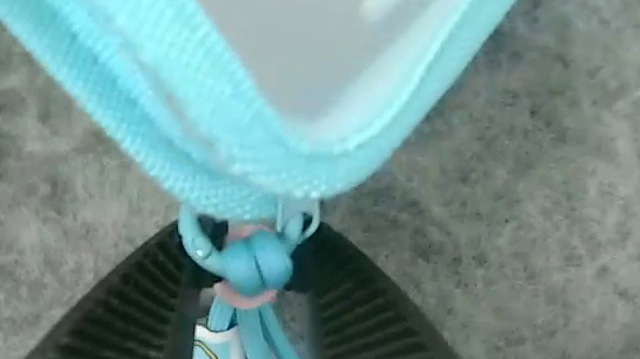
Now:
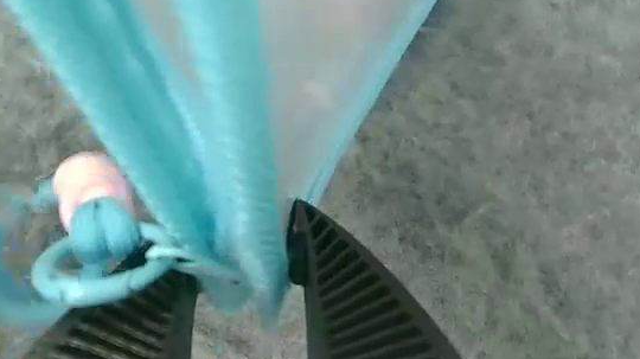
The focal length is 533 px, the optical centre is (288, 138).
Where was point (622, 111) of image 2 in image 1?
out of view
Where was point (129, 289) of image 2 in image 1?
moved
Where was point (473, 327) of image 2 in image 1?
[589, 227]
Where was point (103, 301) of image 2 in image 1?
moved
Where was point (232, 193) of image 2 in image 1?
moved
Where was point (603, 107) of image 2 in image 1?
out of view
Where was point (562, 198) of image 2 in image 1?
out of view
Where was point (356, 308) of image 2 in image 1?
on the gripper
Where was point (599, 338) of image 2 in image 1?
out of view
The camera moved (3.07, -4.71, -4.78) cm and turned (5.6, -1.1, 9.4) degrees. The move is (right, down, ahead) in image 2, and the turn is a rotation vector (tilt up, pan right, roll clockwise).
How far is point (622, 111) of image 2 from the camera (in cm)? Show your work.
In image 1: out of view, so can't triangulate
Depth ~ 23.5 cm
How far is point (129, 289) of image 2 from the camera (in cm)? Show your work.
In image 1: it moved, so can't triangulate
Depth ~ 9.5 cm
